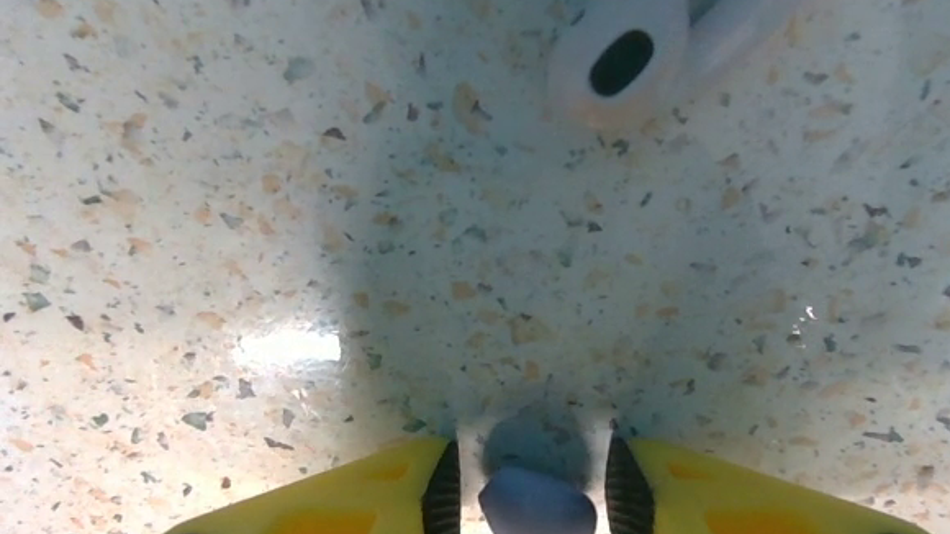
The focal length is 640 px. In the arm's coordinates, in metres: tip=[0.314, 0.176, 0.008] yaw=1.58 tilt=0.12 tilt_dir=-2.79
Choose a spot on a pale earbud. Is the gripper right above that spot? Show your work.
Pale earbud: pixel (533, 524)
Going straight down, the gripper lands at: (536, 469)
Offset right in the picture ~ 0.000 m
Offset up in the picture ~ -0.003 m
Picture right, in the arm's axes = (cos(yaw), sin(yaw)) = (cos(1.58), sin(1.58)) = (-0.009, 1.000)
Picture up, in the arm's axes = (-sin(yaw), cos(yaw)) = (-1.000, -0.009)
Move = offset right * picture right + offset up * picture up = 0.000 * (-0.009, 1.000) + (-0.003) * (-1.000, -0.009) = (0.003, 0.000) m
Goal = tip + move = (0.314, 0.176) + (0.003, 0.000) = (0.317, 0.176) m
Distance to move = sqrt(0.003**2 + 0.000**2) = 0.003 m
Lined up (within 0.02 m)? 0.003 < 0.02, so yes
